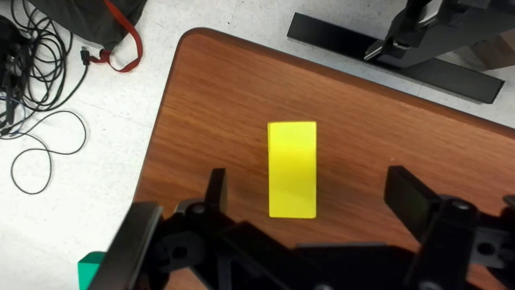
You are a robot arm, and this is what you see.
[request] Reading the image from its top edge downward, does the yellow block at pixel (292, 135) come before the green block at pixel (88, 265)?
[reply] yes
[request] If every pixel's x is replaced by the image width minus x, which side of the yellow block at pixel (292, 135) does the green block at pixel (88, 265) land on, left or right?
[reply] right
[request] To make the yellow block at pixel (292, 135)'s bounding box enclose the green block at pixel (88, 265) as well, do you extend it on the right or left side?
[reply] left
